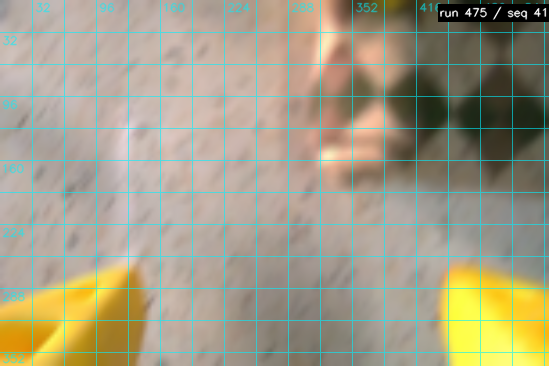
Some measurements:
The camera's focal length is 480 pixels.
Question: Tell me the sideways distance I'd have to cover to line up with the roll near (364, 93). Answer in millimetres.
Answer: Estimate: 19 mm right.

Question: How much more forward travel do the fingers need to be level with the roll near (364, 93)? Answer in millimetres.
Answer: 48 mm ahead.

